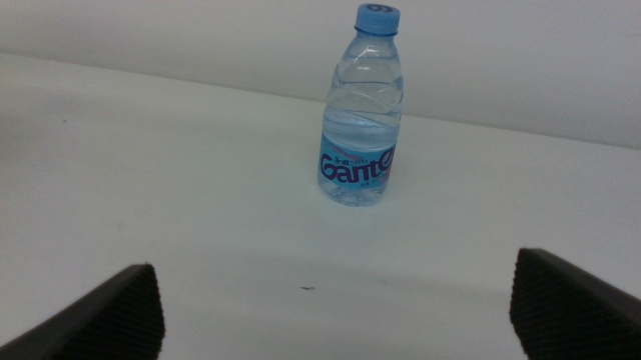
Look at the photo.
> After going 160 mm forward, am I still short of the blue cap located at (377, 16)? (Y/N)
Y
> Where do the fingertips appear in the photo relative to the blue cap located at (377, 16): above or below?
In the photo, the fingertips are below the blue cap located at (377, 16).
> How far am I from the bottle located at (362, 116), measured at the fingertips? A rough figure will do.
It measures 9 in.
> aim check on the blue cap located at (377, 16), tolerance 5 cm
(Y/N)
N
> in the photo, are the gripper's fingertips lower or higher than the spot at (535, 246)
In the photo, the gripper's fingertips appear lower than the spot at (535, 246).
